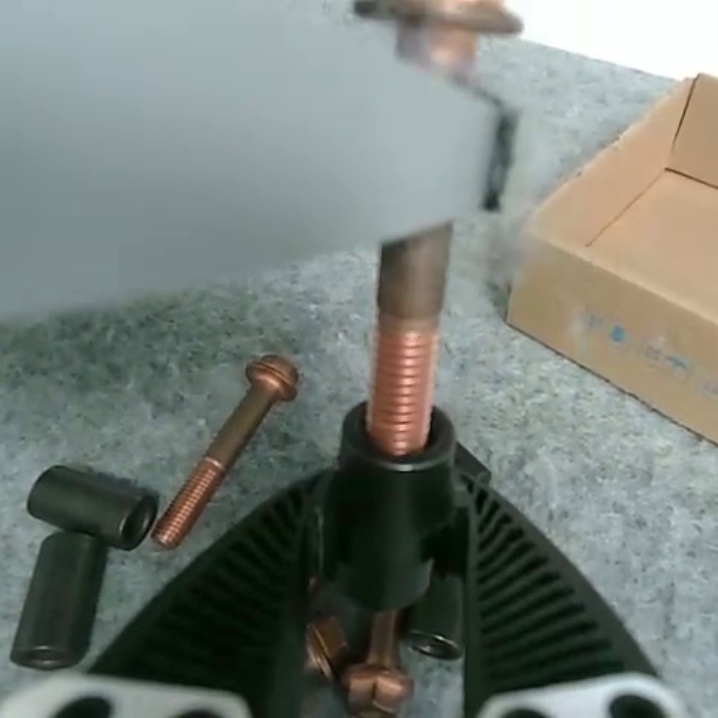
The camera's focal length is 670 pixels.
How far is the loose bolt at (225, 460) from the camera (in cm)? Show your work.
Actual size ≈ 7.5 cm
Edges: (176, 546), (285, 357)
Apparent size = sqrt((285 - 176)^2 + (546 - 357)^2) = 218 px
Depth = focal length * actual size / apparent size = 670 * 7.5 / 218 = 23.1 cm
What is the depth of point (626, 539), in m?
0.218
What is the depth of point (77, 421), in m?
0.245
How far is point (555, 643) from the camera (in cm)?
8.4
